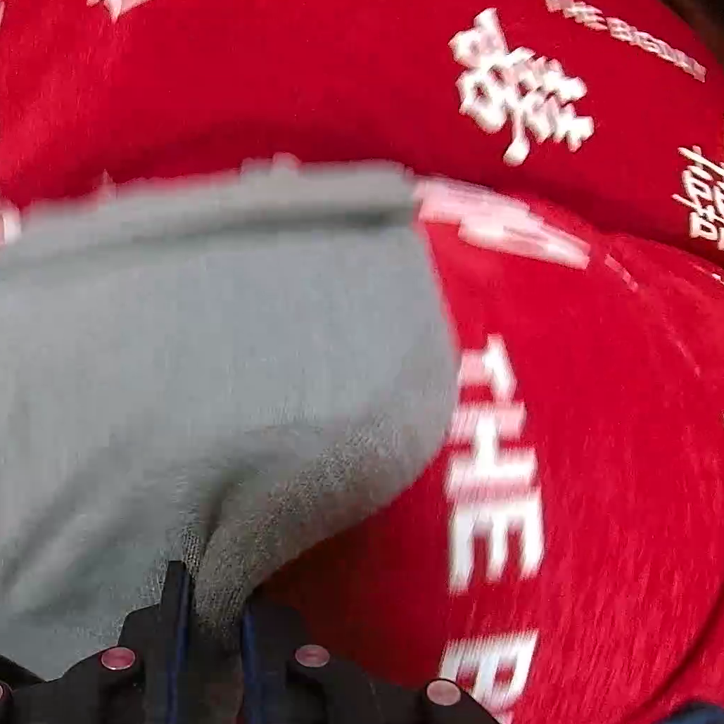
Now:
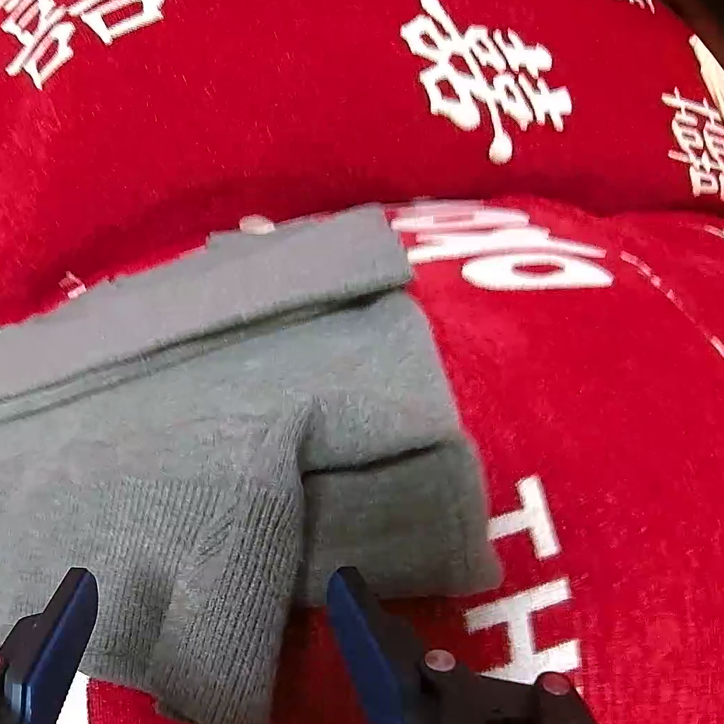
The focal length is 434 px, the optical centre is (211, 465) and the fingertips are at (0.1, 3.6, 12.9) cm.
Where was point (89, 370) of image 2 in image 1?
[120, 242]
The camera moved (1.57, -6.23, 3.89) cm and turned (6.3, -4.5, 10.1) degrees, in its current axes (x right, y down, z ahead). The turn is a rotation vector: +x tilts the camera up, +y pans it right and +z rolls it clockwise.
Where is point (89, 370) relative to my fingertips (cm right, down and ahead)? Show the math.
Match in image 1: (120, 242)
Lens distortion: too large to triangulate
Estimated depth ≈ 26.5 cm
Right of the camera ≈ -7.8 cm
Down from the camera ≈ -6.1 cm
Offset = (right, down, depth) - fingertips = (-7.8, -6.1, 26.5) - (0.1, 3.6, 12.9) = (-7.9, -9.7, 13.6) cm
Between the fingers? no
